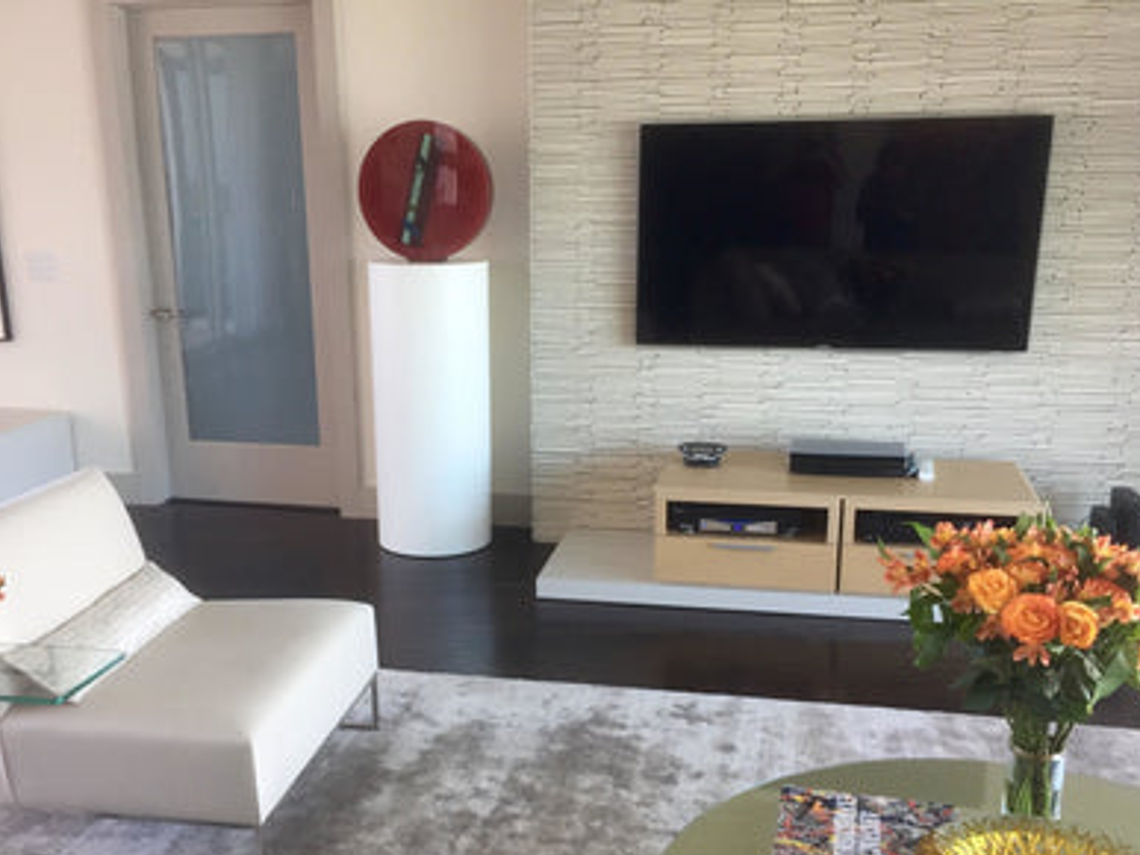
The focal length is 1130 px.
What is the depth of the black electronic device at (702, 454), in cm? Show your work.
Edge pixels: (678, 450), (727, 452)
Actual size ≈ 17.9 cm
Apparent size = sqrt((727 - 678)^2 + (452 - 450)^2) = 49 px
Distance from the camera = focal length * actual size / apparent size = 1130 * 17.9 / 49 = 412.8 cm
